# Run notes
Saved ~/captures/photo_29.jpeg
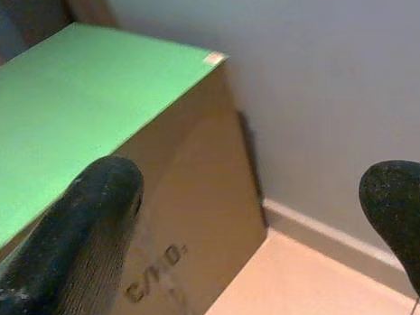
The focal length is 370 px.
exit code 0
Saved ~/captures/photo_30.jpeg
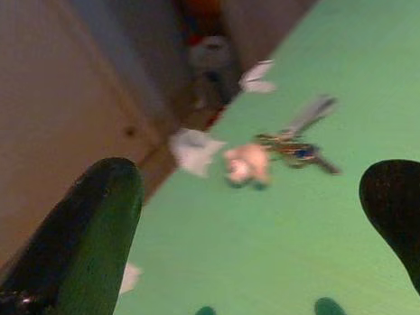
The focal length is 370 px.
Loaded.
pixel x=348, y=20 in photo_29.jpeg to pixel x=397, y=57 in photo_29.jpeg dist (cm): 7
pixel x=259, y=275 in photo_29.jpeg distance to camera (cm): 82
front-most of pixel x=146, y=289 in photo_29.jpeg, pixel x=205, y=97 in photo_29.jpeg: pixel x=205, y=97 in photo_29.jpeg
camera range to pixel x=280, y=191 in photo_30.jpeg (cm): 27
